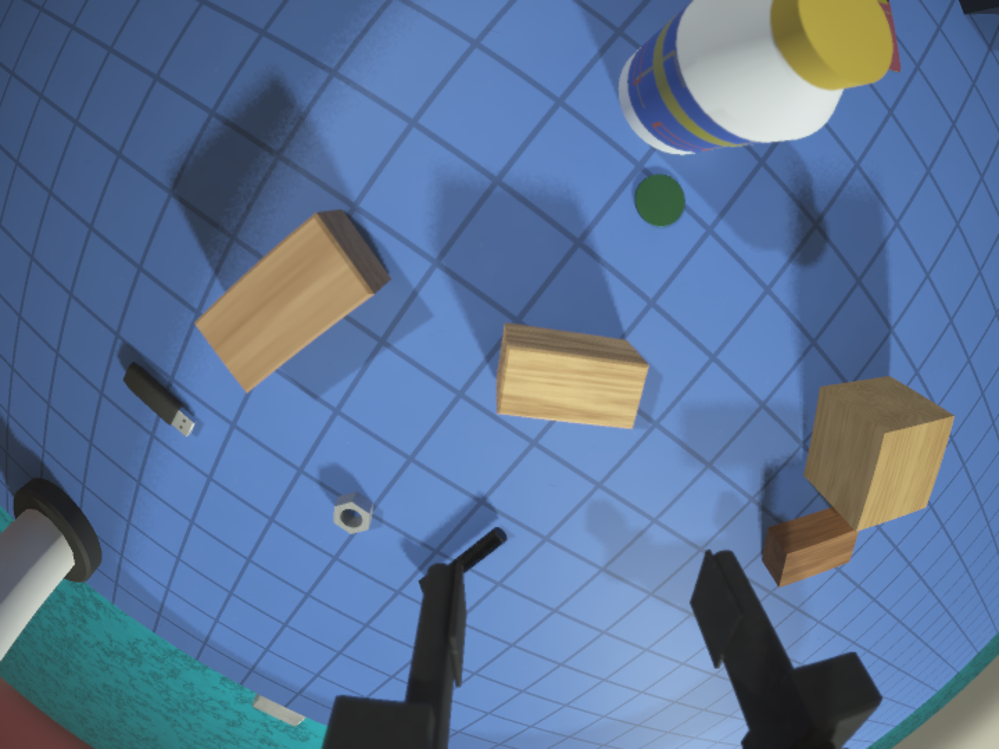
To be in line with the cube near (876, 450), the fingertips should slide 0.157 meters right.
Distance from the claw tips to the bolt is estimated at 0.141 meters.
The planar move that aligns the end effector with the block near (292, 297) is 0.103 meters left and 0.061 meters up.
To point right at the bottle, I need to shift 0.041 meters right and 0.133 meters up.
